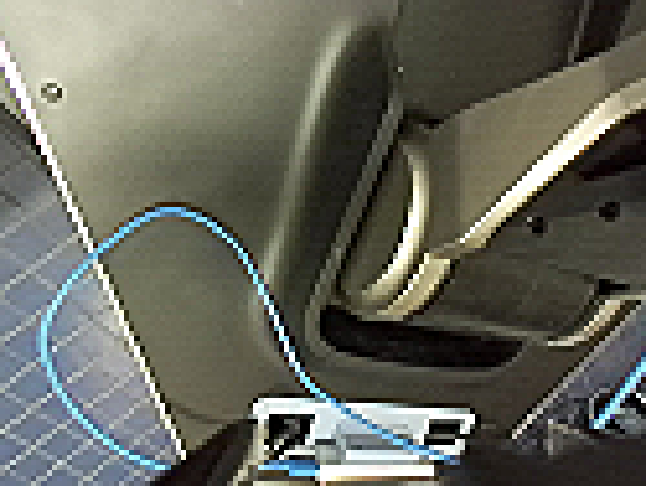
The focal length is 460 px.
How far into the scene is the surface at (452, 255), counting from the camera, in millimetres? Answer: Roughly 243 mm from the viewpoint.
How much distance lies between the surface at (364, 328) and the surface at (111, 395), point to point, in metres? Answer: It comes to 0.483 m.
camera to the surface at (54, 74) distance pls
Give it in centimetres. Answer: Approximately 24.7 cm.
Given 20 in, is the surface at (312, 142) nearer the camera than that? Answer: yes
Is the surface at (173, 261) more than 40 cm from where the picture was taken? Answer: no
